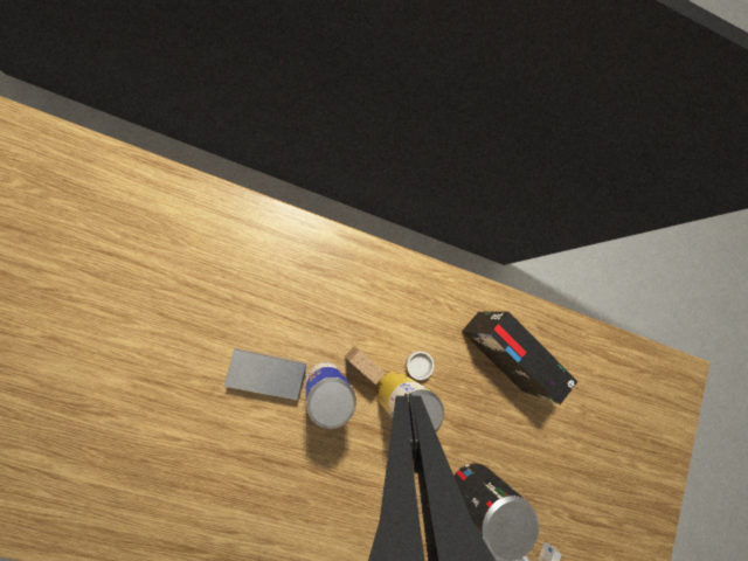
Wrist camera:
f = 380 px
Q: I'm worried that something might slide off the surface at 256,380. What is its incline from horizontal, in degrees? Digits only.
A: 0
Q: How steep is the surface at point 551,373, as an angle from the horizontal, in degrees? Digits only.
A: 0
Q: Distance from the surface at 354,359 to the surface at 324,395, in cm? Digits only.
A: 9.0
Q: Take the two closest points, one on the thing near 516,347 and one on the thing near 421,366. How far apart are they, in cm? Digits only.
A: 6.4
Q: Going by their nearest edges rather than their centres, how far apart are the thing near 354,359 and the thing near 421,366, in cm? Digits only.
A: 4.0
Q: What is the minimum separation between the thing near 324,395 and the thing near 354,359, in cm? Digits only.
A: 1.7
